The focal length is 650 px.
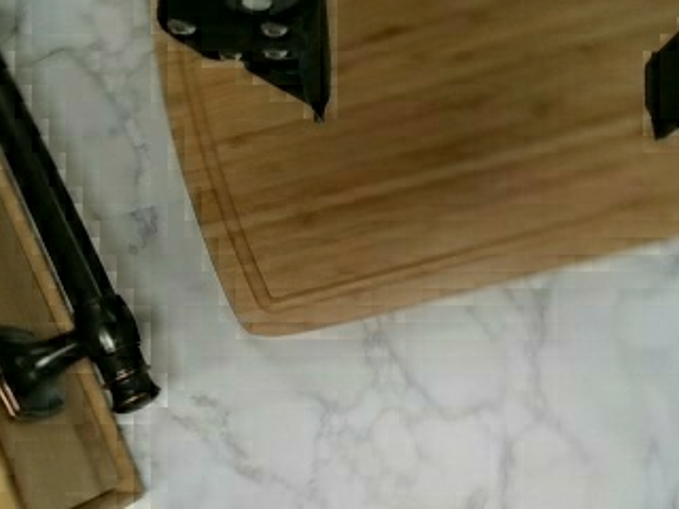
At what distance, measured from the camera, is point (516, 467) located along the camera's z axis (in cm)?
39.5

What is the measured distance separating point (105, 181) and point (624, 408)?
35.9 cm

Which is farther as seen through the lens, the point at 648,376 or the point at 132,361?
the point at 648,376

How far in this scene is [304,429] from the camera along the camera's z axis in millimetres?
406

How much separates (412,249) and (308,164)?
0.277 feet

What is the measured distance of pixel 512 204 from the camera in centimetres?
40.2

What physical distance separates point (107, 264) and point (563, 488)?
1.039ft

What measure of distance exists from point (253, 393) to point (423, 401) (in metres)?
0.106

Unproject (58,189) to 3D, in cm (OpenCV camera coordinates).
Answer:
(-14.7, -3.4, 34.7)

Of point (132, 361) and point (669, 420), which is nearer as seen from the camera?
point (132, 361)

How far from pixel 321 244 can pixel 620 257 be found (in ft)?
0.613

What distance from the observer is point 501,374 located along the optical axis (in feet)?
1.316

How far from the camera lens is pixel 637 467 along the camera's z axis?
39.2 centimetres

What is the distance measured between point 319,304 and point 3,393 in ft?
0.566

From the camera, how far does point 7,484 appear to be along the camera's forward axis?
28.5 cm

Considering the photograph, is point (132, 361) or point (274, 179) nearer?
point (132, 361)

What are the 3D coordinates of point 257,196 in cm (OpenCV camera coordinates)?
(-5.1, -3.7, 41.1)

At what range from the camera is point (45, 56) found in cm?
44.8

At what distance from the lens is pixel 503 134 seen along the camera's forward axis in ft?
1.338

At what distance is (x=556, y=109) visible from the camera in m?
0.407

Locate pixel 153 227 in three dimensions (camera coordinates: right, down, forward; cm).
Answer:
(-12.1, -1.7, 43.0)
